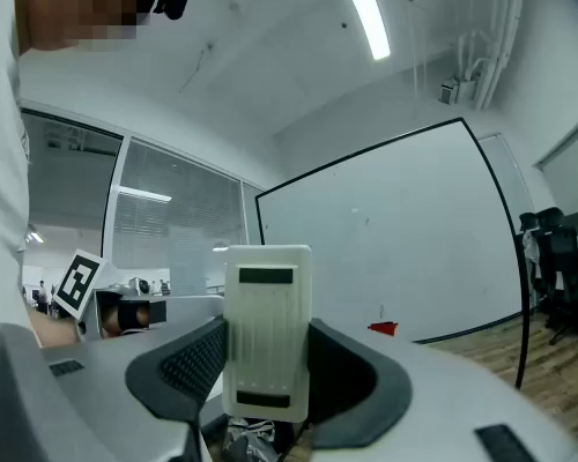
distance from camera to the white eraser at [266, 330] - 0.3 feet
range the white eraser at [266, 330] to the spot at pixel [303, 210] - 2.7 feet
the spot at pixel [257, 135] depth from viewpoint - 8.3 feet
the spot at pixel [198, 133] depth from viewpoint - 5.1 feet
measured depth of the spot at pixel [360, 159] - 2.6 feet
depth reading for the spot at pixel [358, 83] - 7.2 feet
